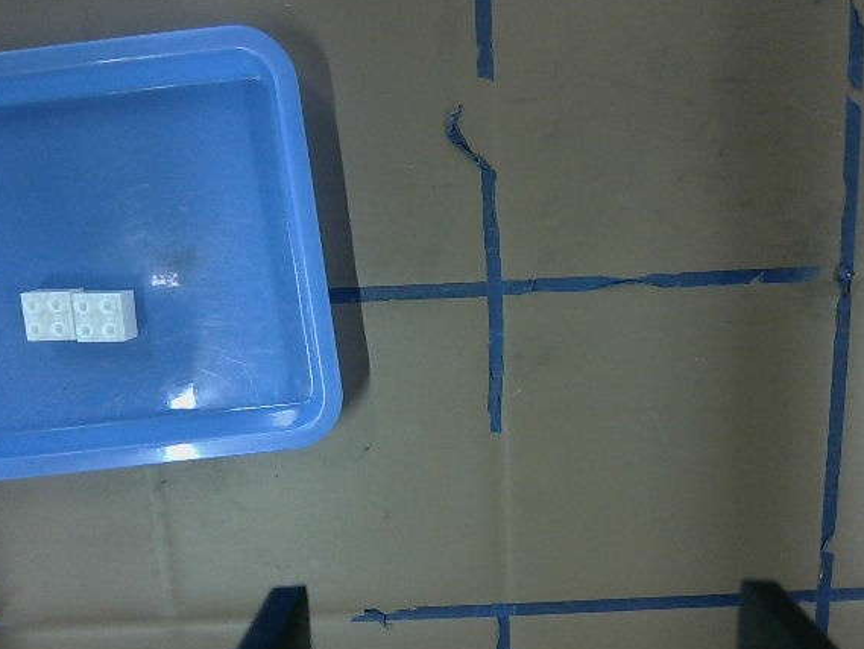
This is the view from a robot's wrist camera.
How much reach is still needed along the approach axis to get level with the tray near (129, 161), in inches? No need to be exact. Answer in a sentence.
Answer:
Along the gripper's pointing direction, the tray near (129, 161) lies ahead of the fingertips by 13 inches.
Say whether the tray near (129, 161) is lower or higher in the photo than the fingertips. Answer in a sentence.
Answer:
In the photo, the tray near (129, 161) appears higher than the fingertips.
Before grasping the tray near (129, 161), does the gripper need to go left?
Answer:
Yes.
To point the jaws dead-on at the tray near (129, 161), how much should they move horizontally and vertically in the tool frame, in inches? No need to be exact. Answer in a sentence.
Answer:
The sideways and vertical offset from the gripper's axis to the tray near (129, 161) is 9 inches left and 6 inches up.
